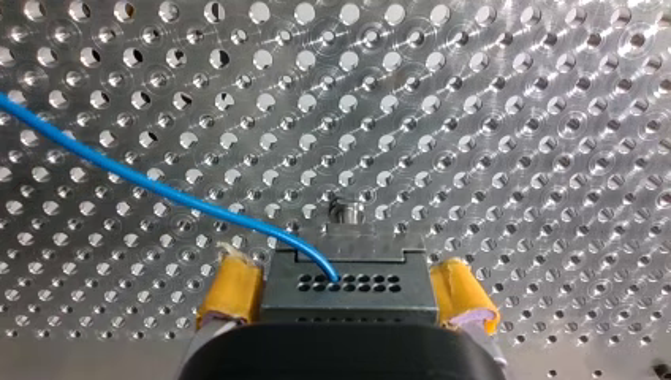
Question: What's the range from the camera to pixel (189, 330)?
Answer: 29.9 centimetres

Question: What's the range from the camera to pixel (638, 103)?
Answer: 23.0 centimetres

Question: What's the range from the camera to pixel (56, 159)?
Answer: 24.7 centimetres

